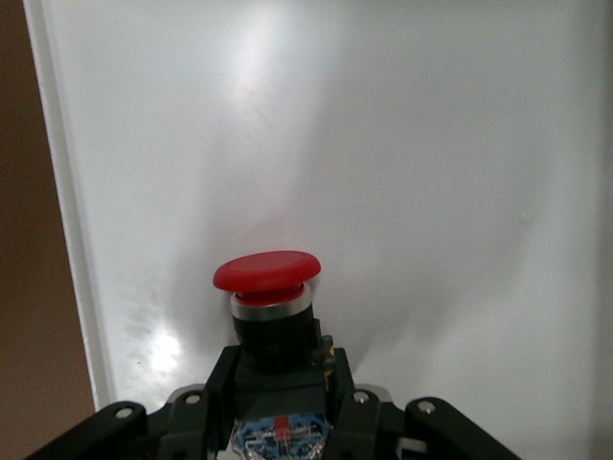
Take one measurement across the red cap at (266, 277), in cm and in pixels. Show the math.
Real size: about 3.7 cm
Opposite edges: (215, 285), (320, 270)
Apparent size = sqrt((320 - 215)^2 + (285 - 270)^2) = 106 px
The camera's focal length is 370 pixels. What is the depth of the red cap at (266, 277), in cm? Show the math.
Distance from the camera = focal length * real size / apparent size = 370 * 3.7 / 106 = 12.9 cm
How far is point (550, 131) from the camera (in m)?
0.15
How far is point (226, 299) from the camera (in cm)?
15.8
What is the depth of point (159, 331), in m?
0.16
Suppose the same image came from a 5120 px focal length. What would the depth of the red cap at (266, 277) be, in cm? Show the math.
Distance from the camera = focal length * real size / apparent size = 5120 * 3.7 / 106 = 178.7 cm
